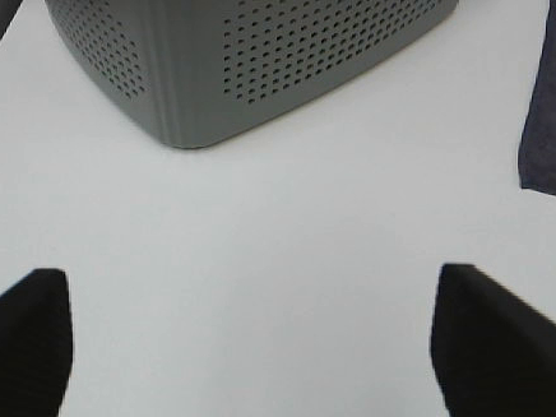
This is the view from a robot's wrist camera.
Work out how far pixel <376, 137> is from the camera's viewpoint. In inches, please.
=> approx. 19.4 inches
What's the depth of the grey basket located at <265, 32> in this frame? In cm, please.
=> approx. 41.0 centimetres
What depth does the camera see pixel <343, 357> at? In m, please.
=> approx. 0.385 metres
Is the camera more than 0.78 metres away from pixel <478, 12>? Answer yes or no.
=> no
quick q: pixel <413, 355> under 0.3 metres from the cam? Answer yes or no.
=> no
